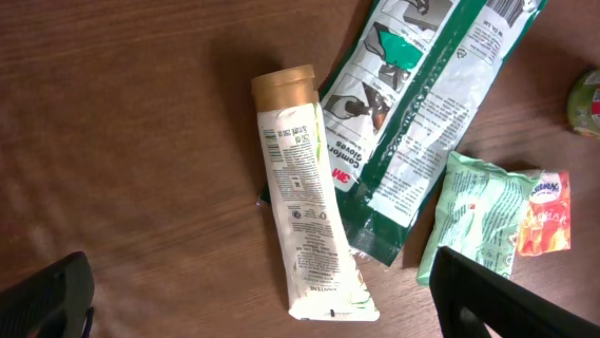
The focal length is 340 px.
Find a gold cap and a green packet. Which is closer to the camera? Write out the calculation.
Gold cap: at (282, 89), depth ≈ 23.8 cm
Green packet: at (484, 202), depth ≈ 28.9 cm
Comparison: 23.8 < 28.9
Closer: gold cap
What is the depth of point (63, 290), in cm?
8.1
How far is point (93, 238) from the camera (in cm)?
27.4
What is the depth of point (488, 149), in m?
0.323
